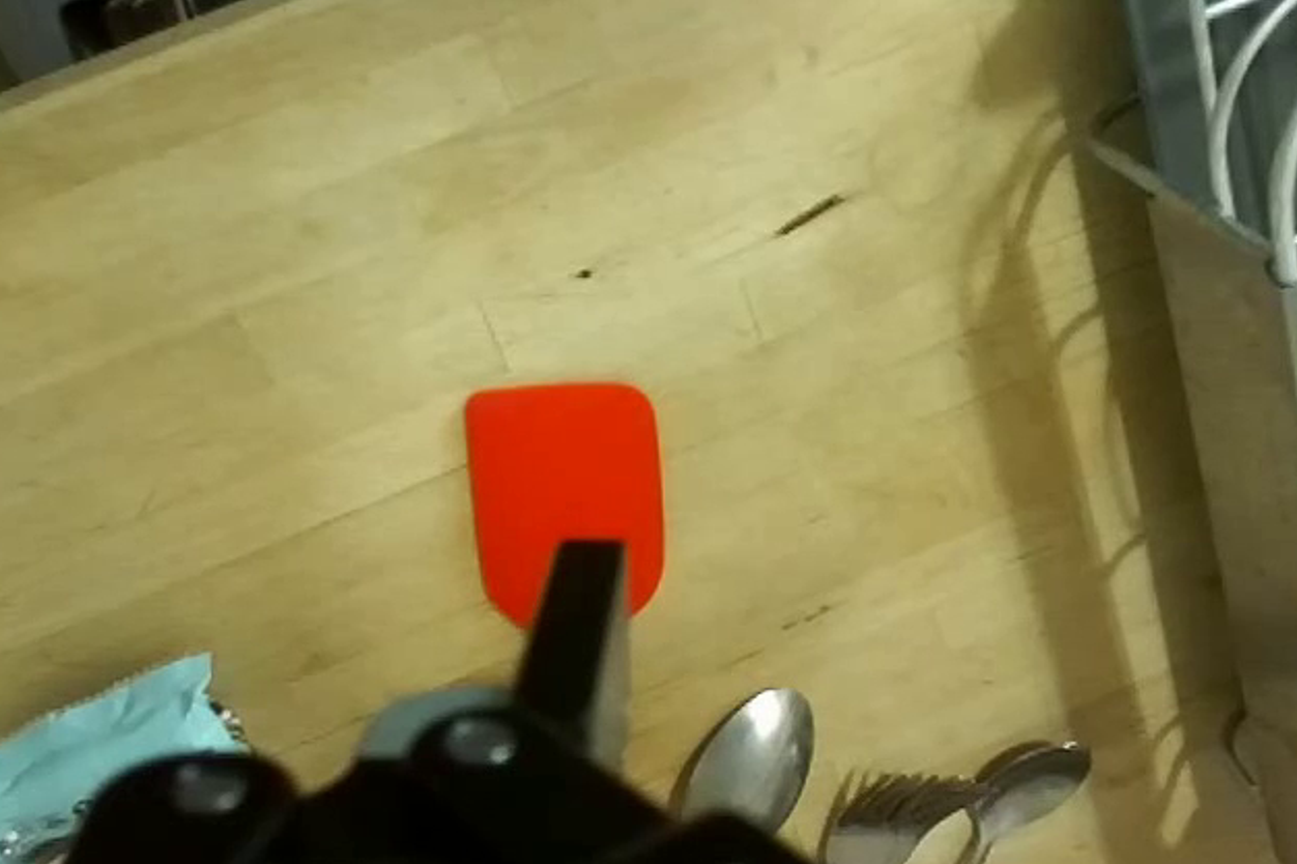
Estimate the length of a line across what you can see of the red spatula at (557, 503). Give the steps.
True size ≈ 5.6 cm
Edges: (474, 510), (662, 495)
Apparent size = √((662 - 474)² + (510 - 495)²) = 189 px
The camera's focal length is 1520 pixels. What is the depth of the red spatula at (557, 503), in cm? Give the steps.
Depth = focal length × true size / apparent size = 1520 × 5.6 / 189 = 45.0 cm
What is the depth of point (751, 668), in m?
0.506
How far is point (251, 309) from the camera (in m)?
0.409
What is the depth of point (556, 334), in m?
0.434
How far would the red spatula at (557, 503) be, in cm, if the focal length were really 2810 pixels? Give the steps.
Depth = focal length × true size / apparent size = 2810 × 5.6 / 189 = 83.3 cm
